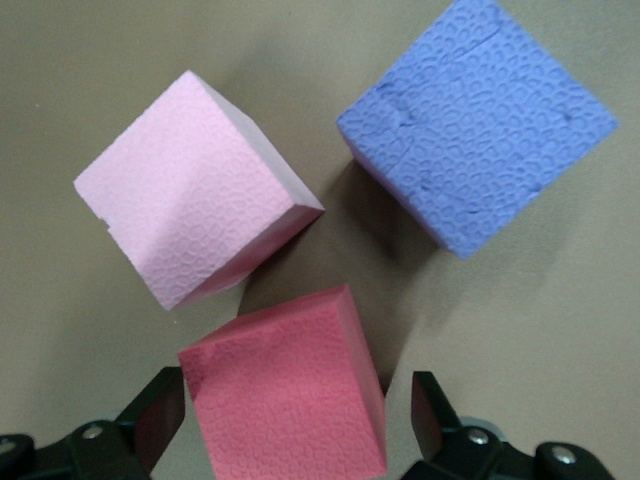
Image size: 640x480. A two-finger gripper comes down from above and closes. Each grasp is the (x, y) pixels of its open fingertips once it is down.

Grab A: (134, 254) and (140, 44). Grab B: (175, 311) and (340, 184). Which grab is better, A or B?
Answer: B

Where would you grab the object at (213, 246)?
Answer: [[213, 307], [215, 91]]

